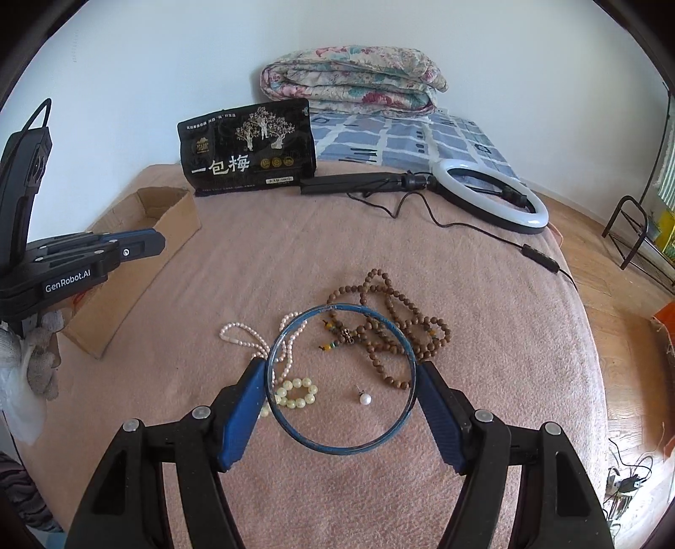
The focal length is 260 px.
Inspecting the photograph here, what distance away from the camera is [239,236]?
1.062 feet

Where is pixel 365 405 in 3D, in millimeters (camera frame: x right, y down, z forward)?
(20, 88, 190)

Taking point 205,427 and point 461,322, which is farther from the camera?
point 461,322

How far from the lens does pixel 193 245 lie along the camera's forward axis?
0.316m

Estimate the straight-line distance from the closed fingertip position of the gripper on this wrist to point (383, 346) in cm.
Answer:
9.6

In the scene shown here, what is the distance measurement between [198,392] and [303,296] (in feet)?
0.454

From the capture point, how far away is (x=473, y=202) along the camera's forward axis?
1.161ft

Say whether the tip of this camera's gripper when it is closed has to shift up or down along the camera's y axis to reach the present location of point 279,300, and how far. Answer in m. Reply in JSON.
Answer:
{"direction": "up", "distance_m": 0.030}

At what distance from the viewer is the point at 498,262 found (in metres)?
0.298

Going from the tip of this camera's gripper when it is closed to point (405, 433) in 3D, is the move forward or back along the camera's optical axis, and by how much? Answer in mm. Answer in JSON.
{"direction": "forward", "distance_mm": 45}

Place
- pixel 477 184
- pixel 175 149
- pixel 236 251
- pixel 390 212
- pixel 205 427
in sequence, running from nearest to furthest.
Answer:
pixel 205 427
pixel 236 251
pixel 390 212
pixel 477 184
pixel 175 149

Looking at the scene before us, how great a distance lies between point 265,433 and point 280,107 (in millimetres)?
418

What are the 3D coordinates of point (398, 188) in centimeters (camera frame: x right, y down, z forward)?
(9.7, -17.3, 39.8)

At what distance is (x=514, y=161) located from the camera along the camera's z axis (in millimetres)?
1170

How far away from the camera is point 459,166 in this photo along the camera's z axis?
1.548 ft

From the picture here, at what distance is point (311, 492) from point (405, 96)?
1.145 m

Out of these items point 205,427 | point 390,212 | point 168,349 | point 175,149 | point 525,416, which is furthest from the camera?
point 175,149

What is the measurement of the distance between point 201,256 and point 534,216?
1.710 ft

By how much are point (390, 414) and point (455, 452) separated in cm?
12.8

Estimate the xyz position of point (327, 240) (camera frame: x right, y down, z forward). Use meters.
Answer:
(-0.016, -0.066, 0.317)

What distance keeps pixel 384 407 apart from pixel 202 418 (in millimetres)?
152

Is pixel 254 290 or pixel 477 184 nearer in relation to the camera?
pixel 254 290

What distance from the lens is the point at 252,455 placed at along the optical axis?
16.1 cm

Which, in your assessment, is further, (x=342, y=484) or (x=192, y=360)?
(x=192, y=360)

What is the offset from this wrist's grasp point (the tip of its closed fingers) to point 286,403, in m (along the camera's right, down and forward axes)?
(-0.043, 0.050, 0.059)

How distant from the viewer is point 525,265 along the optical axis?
0.296 metres

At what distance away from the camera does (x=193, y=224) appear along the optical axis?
0.325m
